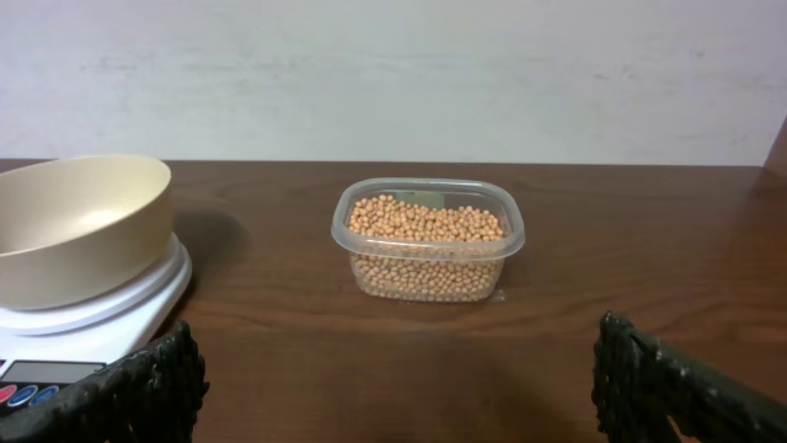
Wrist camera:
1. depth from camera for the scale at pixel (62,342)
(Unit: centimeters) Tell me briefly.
I'd say 28.9 centimetres.
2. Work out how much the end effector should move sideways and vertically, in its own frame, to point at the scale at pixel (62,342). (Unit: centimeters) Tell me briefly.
Move 24.1 centimetres to the left and 13.1 centimetres down.
